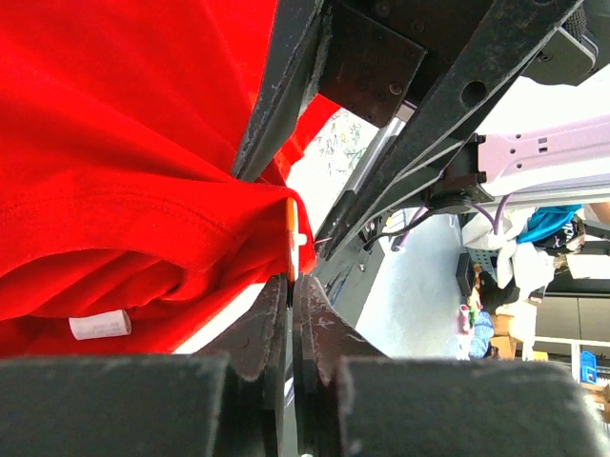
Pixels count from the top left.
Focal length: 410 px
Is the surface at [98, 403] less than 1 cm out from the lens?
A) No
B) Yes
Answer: A
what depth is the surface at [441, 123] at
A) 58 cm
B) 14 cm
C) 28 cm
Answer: B
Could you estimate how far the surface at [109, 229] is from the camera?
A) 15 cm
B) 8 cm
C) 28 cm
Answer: A
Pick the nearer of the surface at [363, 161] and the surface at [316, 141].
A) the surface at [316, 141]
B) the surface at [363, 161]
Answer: A
